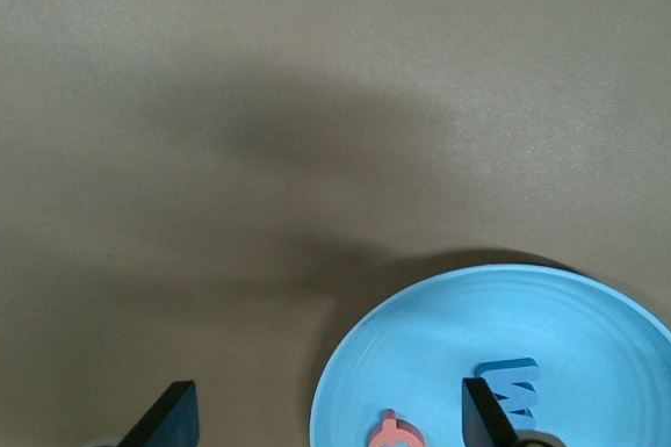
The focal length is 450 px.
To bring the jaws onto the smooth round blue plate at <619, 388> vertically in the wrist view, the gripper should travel 0.03 meters down.
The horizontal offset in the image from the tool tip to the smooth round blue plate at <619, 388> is 0.15 meters to the right.
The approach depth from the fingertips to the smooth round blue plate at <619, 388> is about 0.06 meters.
